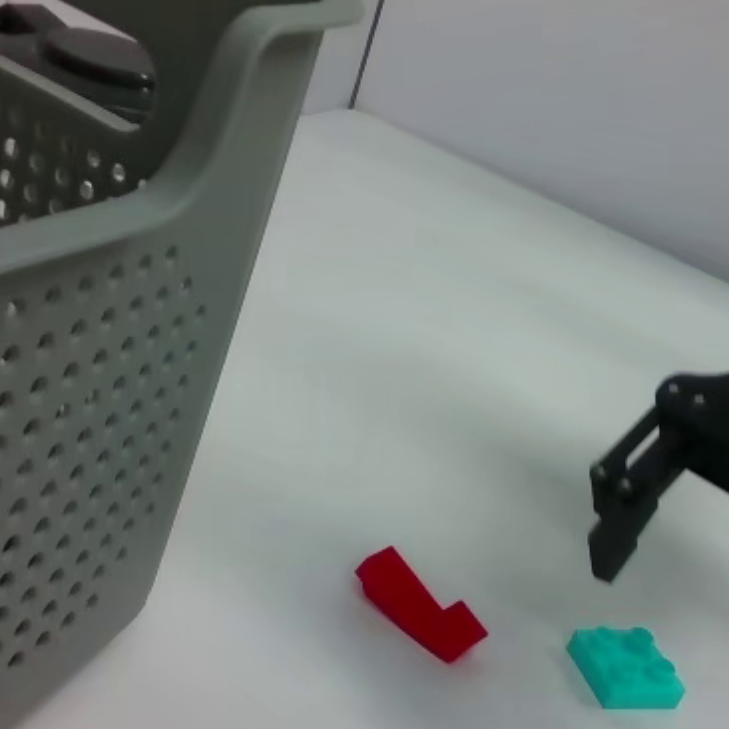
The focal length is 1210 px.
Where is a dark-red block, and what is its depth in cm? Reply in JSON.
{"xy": [419, 604], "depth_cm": 42.1}
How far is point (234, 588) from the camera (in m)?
0.414
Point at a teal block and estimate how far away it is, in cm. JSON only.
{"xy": [628, 666], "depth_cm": 43.0}
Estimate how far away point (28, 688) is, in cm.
31.7
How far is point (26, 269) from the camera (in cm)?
22.4
